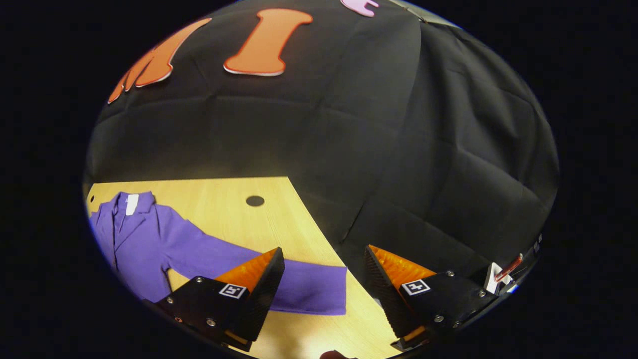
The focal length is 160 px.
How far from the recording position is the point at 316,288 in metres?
0.221

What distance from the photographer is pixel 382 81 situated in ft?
1.430

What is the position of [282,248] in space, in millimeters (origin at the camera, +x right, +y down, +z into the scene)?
(-77, 164, 304)

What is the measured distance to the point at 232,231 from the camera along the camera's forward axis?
0.301 meters

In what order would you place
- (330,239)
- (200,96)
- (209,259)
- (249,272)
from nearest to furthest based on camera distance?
(249,272), (209,259), (200,96), (330,239)

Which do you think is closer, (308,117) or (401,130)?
(308,117)

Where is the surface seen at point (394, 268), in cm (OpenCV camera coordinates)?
(5.5, 7.2, 9.0)

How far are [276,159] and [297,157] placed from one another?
0.242ft

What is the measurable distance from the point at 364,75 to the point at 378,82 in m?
0.066

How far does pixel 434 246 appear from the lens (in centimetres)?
49.9

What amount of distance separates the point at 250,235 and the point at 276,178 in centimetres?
31.8

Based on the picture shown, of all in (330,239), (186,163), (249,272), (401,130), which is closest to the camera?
(249,272)

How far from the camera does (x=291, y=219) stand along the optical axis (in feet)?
1.324

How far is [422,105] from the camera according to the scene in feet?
1.483

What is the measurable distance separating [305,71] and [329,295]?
0.585 meters

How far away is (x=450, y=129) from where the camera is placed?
40.1cm

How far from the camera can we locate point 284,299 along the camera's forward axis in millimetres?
185

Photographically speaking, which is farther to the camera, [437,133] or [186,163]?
[437,133]

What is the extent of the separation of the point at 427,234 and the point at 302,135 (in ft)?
2.164

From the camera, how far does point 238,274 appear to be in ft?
0.282

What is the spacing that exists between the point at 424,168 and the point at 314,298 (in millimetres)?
579

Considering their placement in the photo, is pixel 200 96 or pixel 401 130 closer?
pixel 200 96

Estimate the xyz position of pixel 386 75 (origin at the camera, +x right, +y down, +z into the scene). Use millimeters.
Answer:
(238, -422, 420)
